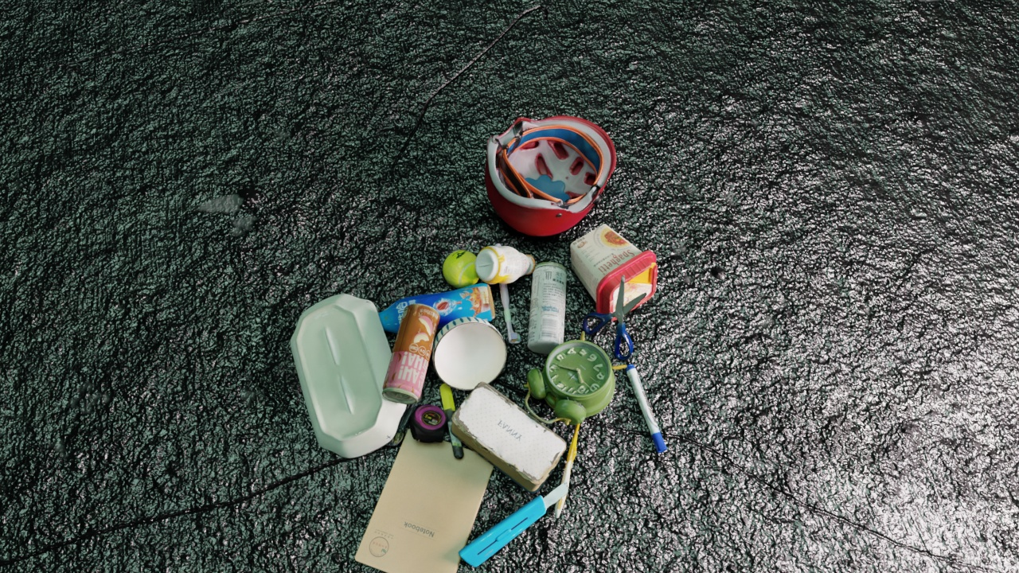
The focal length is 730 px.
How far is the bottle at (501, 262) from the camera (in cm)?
121.9
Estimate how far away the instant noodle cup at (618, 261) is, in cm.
121.4
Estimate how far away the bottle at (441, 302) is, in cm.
120.0
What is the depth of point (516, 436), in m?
1.07
